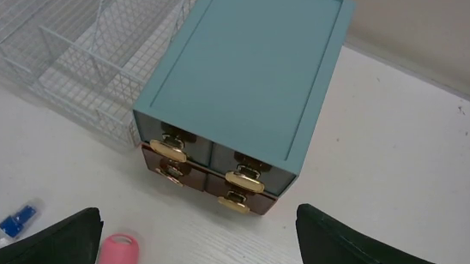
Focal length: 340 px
To set a sponge in the same half of the image as the gold handle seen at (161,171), should the robot put it in the left or right half? left
If only the blue cap seen at (13,225) can be moved, which way, right or left, should it go in the camera image to line up with the gripper? right
Wiping the photo from its left edge toward its right edge, which gets reached sooner, the blue cap seen at (13,225) or the gold handle? the blue cap
If you pan a magnifier downward starting at the photo's top edge, which of the gold handle or the blue cap seen at (13,225) does it pass over first? the gold handle
